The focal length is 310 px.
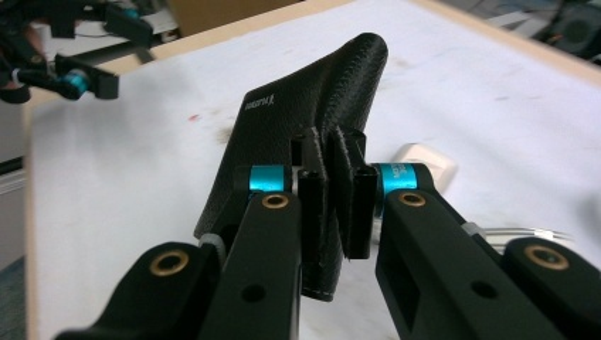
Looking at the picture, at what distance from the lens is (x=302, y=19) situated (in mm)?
438

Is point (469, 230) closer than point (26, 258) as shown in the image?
Yes

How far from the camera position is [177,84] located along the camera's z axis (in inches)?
13.55

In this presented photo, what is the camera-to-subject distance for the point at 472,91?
12.29 inches

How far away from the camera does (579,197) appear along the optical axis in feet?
0.734

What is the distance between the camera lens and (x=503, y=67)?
13.26 inches

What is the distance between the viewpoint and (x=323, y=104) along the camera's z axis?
0.130m

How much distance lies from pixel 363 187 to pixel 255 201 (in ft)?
0.097

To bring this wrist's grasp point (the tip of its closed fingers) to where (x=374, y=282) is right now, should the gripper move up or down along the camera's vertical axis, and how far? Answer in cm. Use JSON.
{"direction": "down", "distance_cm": 6.4}

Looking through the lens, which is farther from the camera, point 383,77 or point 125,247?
point 383,77

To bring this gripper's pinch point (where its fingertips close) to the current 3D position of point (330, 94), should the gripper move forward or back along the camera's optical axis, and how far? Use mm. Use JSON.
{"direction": "forward", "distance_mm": 19}

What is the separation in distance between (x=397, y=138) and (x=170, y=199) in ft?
0.646

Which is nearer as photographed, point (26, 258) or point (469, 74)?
point (26, 258)

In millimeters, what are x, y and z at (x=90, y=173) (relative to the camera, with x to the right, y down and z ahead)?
(-180, 3, 262)

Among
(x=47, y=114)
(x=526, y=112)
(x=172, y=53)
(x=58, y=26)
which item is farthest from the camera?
(x=172, y=53)

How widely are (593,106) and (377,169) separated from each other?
325 mm

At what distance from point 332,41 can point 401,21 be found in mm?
109

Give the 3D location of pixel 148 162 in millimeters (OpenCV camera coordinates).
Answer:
(-132, -6, 267)

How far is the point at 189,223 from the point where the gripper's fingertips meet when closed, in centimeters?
14.8

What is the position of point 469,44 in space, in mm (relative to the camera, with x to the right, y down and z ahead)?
(206, -152, 371)

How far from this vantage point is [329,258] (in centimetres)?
10.2

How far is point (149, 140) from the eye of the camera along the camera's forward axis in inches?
11.23

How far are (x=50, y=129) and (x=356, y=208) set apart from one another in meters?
0.345

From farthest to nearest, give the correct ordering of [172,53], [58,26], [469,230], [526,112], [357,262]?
[172,53] → [526,112] → [58,26] → [357,262] → [469,230]

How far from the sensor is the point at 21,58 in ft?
0.691

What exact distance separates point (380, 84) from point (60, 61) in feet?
0.915

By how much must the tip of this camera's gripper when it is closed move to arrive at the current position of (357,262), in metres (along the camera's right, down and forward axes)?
(0.029, 0.054, 0.087)
